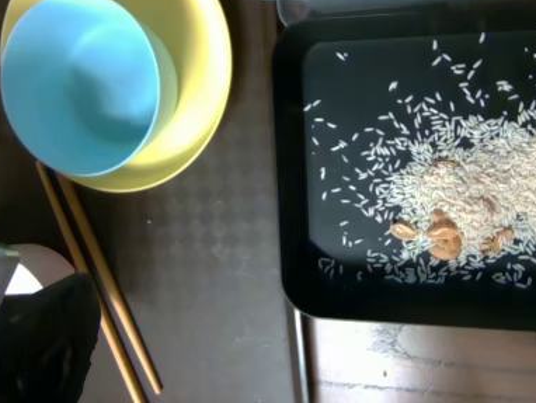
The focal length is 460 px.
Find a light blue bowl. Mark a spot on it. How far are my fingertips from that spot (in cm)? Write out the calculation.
Where the fingertips would meet: at (316, 315), depth: about 9.5 cm
Light blue bowl: at (79, 65), depth: about 34.1 cm
Forward = object depth - fingertip depth = 34.1 - 9.5 = 24.6 cm
Right of the fingertips: about -17.9 cm
Down from the fingertips: about -9.7 cm
Distance = sqrt(forward^2 + right^2 + down^2) = sqrt(24.6^2 + (-17.9)^2 + (-9.7)^2) = 31.9 cm
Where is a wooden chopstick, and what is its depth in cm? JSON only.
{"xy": [114, 339], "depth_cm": 36.5}
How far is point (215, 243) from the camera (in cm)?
34.1
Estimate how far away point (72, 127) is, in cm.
33.6
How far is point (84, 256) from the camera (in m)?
0.365
